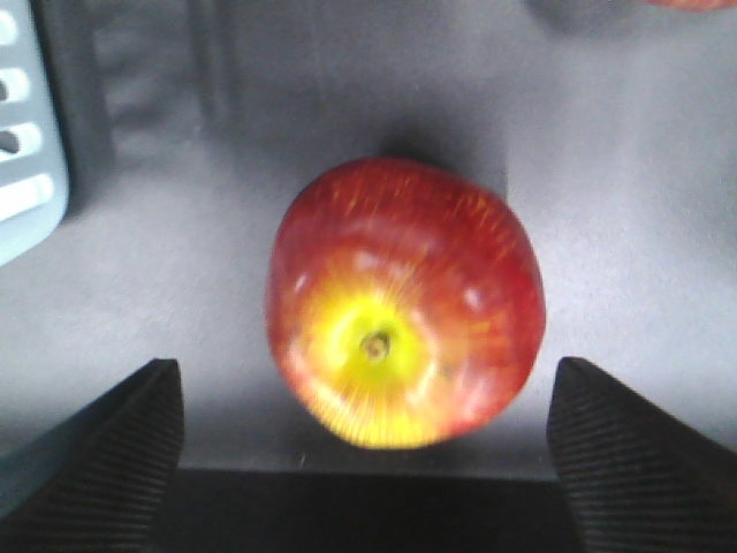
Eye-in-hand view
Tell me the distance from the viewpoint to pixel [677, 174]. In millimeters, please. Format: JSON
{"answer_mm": 188}
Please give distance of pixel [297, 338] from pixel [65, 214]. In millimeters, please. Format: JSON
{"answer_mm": 135}
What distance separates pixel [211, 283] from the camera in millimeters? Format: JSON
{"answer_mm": 224}
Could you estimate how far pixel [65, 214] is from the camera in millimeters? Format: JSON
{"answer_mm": 221}
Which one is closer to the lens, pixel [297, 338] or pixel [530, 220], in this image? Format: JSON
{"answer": "pixel [297, 338]"}
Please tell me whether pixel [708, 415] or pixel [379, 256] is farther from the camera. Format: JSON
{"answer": "pixel [708, 415]"}
